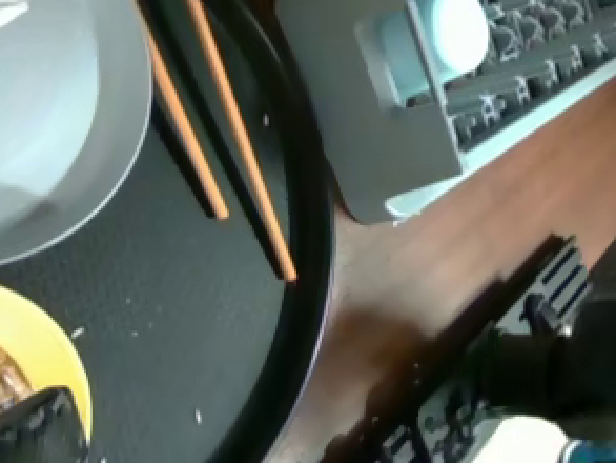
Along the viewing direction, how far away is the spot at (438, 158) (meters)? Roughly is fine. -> Roughly 0.41 m.
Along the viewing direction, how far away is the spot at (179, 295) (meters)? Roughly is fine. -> Roughly 0.39 m.
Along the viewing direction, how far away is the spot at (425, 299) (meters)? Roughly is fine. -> Roughly 0.53 m.
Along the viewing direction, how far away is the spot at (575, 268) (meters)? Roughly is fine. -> Roughly 0.66 m.
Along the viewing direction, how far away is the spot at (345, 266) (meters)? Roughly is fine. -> Roughly 0.48 m.
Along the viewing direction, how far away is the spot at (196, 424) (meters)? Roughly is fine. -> Roughly 0.39 m.
